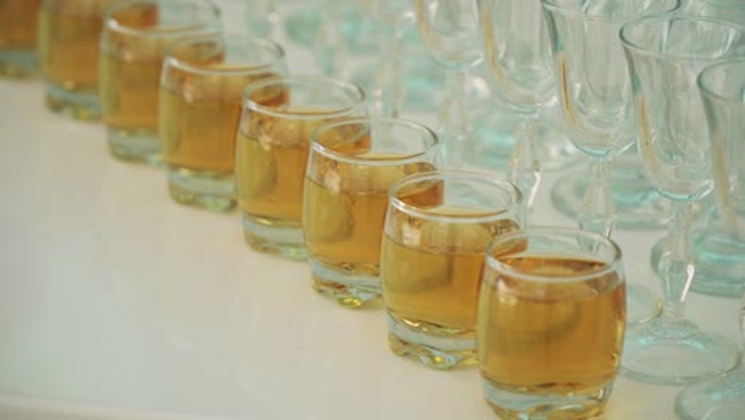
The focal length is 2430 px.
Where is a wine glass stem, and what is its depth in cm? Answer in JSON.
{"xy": [526, 159], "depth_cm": 133.0}
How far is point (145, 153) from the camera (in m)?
1.47
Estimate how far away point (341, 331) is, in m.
1.24
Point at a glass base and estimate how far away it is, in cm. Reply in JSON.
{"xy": [675, 352], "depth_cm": 121.7}
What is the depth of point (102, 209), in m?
1.40
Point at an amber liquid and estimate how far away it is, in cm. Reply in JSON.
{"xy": [551, 328], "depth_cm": 111.9}
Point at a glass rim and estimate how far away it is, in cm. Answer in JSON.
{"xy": [553, 233], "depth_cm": 115.9}
